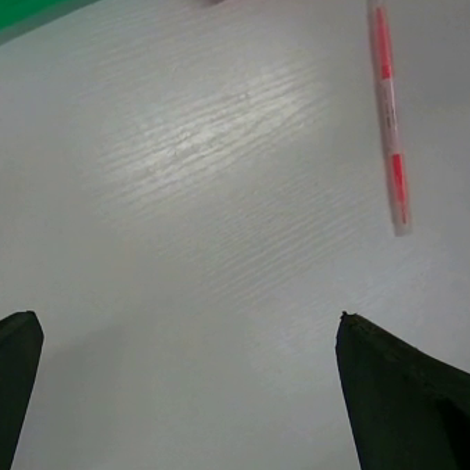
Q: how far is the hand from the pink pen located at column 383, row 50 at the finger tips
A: 27.9 cm
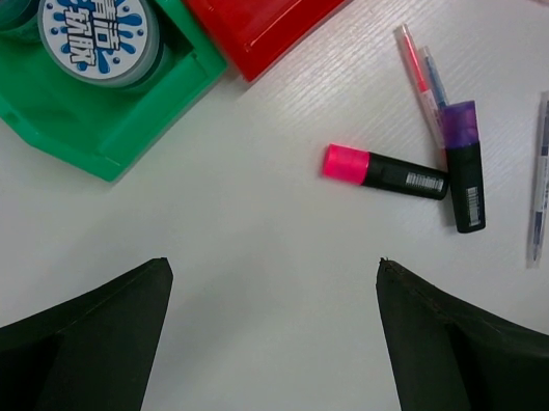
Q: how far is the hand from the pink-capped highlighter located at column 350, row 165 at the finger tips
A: 18.7 cm
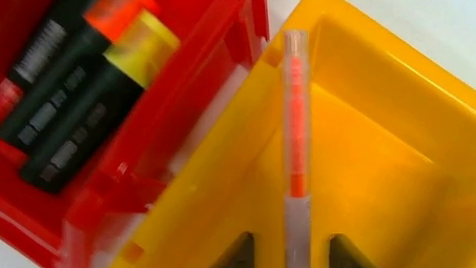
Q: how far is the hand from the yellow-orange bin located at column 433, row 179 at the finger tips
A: 11.4 cm
